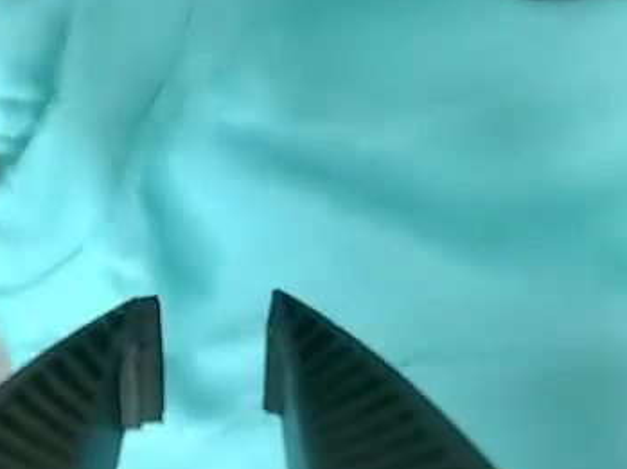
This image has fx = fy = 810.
Distance, the surface at column 536, row 44 to the surface at column 137, row 119? Round it.
=> The Euclidean distance from the surface at column 536, row 44 to the surface at column 137, row 119 measures 7 cm.
Find the distance between the surface at column 137, row 119 and the camera. Round it.
=> The range from the camera to the surface at column 137, row 119 is 15 cm.
What is the distance between the camera and the surface at column 536, row 44? Round it.
=> The distance between the lens and the surface at column 536, row 44 is 15 cm.
Along the viewing direction, how far away is the surface at column 365, row 13? Round it.
=> The distance between the camera and the surface at column 365, row 13 comes out to 15 cm.
